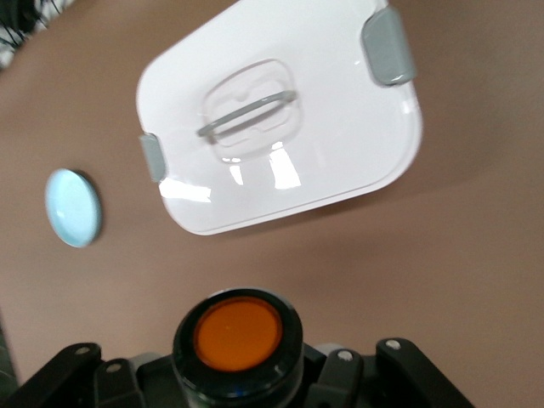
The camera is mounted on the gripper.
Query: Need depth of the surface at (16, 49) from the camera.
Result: 81.7 centimeters.
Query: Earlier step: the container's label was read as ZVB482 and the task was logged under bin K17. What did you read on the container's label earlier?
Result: ZVB482
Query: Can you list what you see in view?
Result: I see a white lidded container with grey clips and a handle, a small light blue round object, some dark wiry material in a corner, and a black gripper part with an orange disc.
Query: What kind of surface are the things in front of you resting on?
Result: They are resting on a plain, smooth brown surface.
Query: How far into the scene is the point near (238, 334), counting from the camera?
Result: 9.8 centimeters.
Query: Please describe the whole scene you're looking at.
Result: A glossy white container with a grey handle and grey side clips sits on a brown surface, with light reflecting off its lid. A small pale blue round object lies to its left. At the bottom edge is black gripper hardware with an orange disc set in a dark ring.
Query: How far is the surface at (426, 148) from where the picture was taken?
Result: 42.7 centimeters.
